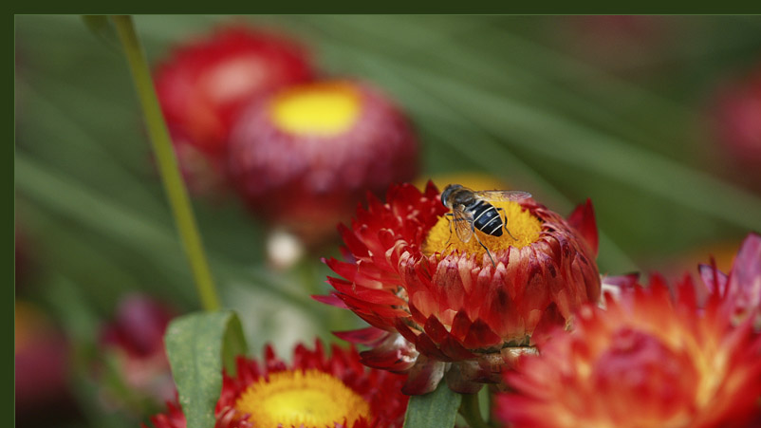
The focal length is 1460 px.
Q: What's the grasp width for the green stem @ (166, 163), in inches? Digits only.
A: 0.1
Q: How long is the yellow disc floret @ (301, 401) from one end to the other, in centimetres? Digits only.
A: 1.6
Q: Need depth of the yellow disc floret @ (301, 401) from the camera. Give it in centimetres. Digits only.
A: 18.6
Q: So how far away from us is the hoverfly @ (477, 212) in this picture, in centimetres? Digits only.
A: 17.9
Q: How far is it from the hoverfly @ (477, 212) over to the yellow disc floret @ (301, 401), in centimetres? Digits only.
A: 3.3
